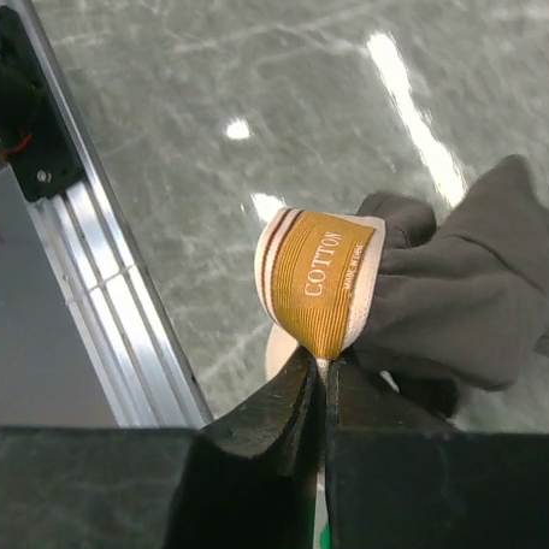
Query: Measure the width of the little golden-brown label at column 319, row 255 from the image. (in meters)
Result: The little golden-brown label at column 319, row 255: about 0.023 m.
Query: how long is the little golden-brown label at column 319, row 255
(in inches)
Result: I make the little golden-brown label at column 319, row 255 about 1.5 in.
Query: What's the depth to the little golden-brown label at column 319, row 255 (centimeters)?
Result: Maybe 12.9 cm.
